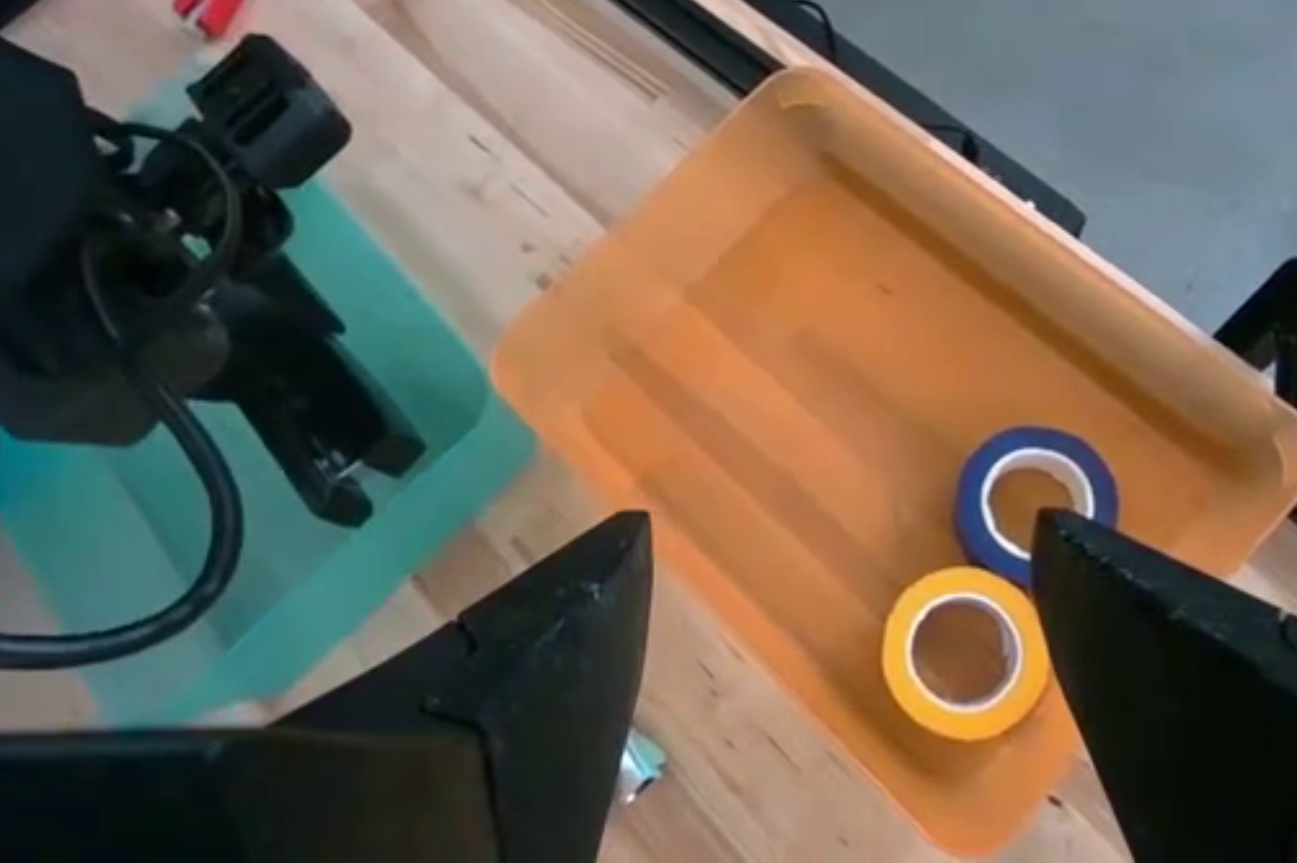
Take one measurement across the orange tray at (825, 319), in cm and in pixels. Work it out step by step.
True size ~ 20.6 cm
Edges: (724, 620), (1086, 258)
Size in the image = sqrt((1086 - 724)**2 + (620 - 258)**2) = 512 px
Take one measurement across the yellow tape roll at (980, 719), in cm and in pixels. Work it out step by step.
True size ~ 6.1 cm
Edges: (938, 571), (988, 737)
Size in the image = sqrt((988 - 938)**2 + (737 - 571)**2) = 173 px
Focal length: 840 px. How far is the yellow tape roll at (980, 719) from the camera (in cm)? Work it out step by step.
Depth = focal length * true size / size in the image = 840 * 6.1 / 173 = 29.6 cm
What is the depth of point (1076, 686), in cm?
9.4
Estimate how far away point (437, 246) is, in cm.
42.9
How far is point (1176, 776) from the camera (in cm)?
7.6
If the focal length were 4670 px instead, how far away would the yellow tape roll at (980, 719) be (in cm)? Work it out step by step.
Depth = focal length * true size / size in the image = 4670 * 6.1 / 173 = 164.7 cm
